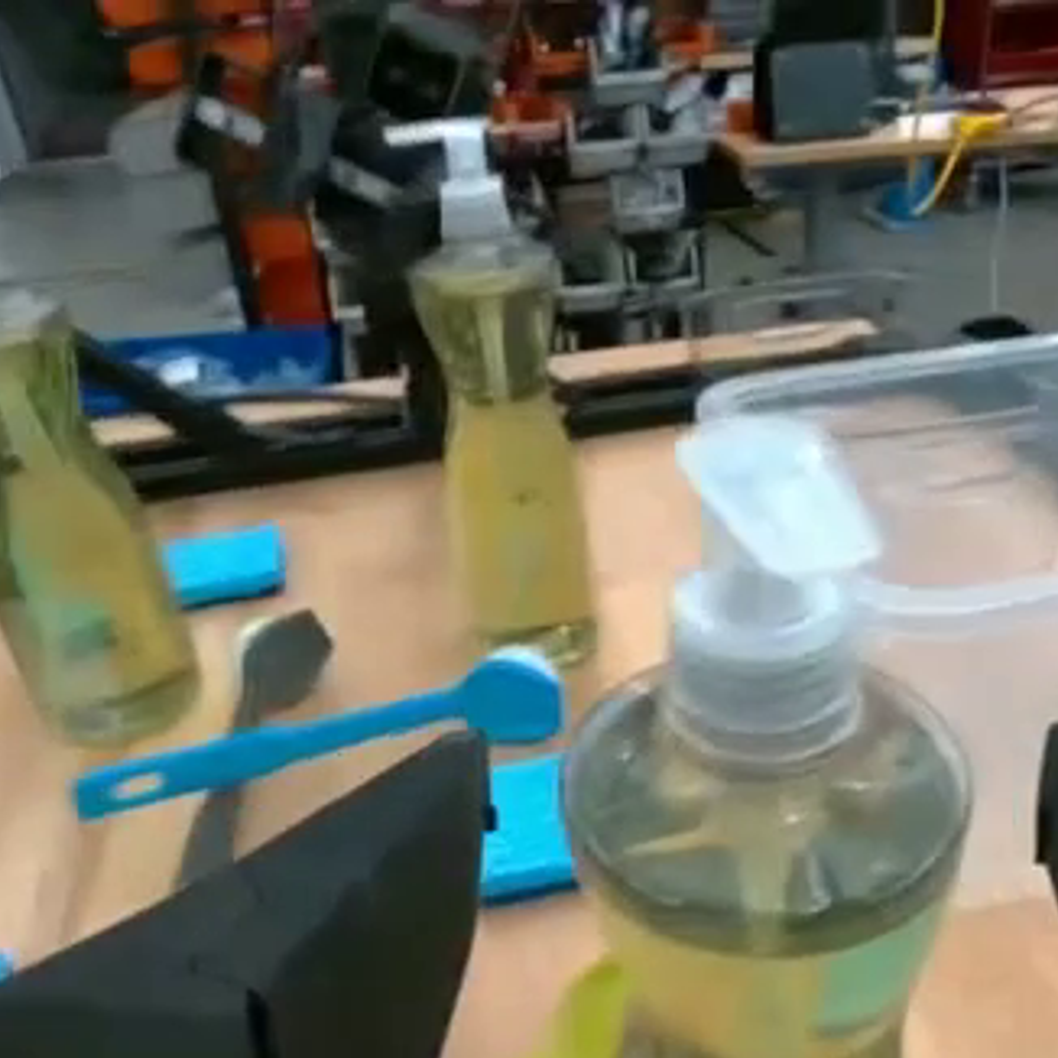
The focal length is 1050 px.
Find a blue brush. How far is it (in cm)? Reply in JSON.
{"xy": [507, 696], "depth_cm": 46.2}
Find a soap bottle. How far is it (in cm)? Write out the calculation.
Location: (767, 796)
Edges: (566, 791), (968, 791)
Size in pixels = 968 - 566 = 402 px
Real size ~ 6.0 cm
Depth = focal length * real size / size in pixels = 1050 * 6.0 / 402 = 15.7 cm
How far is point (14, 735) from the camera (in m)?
0.49
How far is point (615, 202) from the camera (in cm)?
224.4
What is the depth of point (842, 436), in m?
0.44
